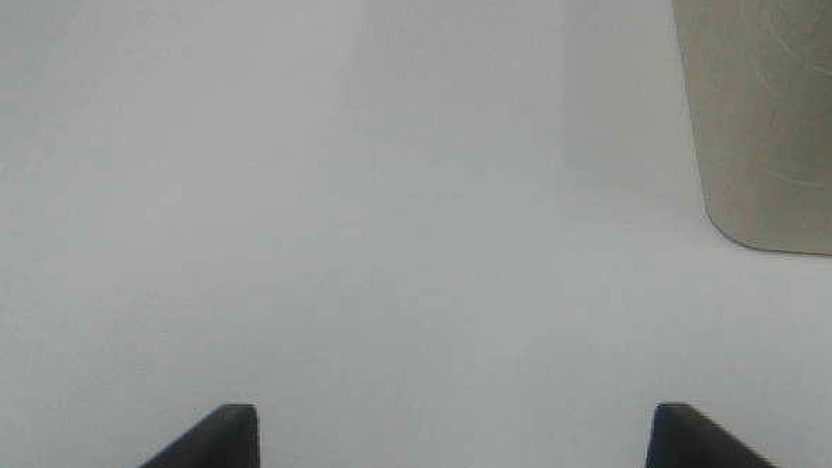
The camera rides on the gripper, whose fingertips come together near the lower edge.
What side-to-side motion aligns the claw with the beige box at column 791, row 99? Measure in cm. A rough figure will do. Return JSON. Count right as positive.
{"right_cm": 16}
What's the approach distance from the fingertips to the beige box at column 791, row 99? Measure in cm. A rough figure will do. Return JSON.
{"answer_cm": 23}
